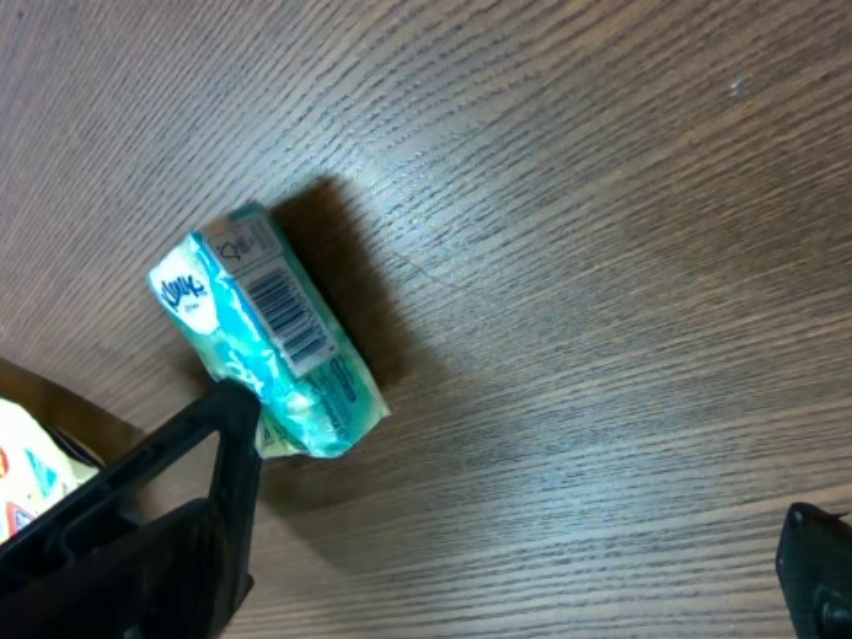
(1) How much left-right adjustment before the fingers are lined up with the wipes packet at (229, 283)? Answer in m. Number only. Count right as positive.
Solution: -0.071
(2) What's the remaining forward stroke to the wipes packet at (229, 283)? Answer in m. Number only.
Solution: 0.067
